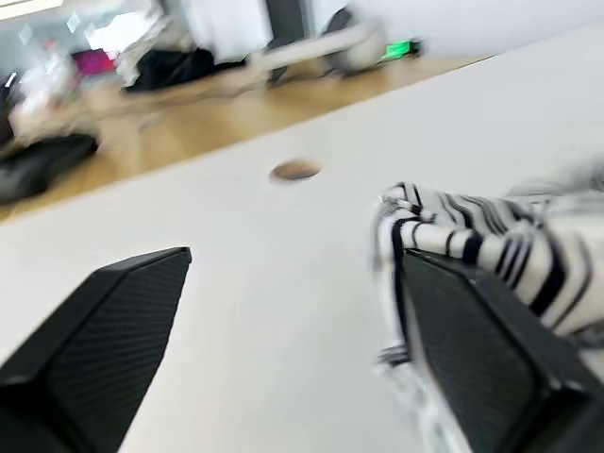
Q1. Report the depth value at the spot at pixel (518, 281).
A1. Roughly 0.077 m from the viewpoint.

Q2. how far the spot at pixel (418, 268) from the spot at pixel (288, 184)
A2. 0.222 m

Q3. whats closer to the camera the spot at pixel (288, 184) or the spot at pixel (176, 281)
A3. Looks like the spot at pixel (176, 281).

Q4. how far away is the spot at pixel (518, 281) from the spot at pixel (442, 427)
A4. The distance is about 0.067 m.

